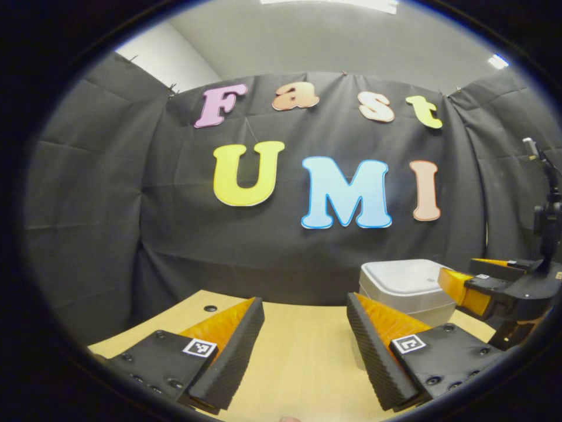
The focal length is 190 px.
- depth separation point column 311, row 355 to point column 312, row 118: 18.4 inches
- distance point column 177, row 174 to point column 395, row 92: 57.8 inches
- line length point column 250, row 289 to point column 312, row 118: 39.4 inches
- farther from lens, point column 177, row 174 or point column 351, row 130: point column 177, row 174
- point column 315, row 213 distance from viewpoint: 30.3 inches
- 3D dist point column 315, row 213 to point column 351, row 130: 19.9 inches
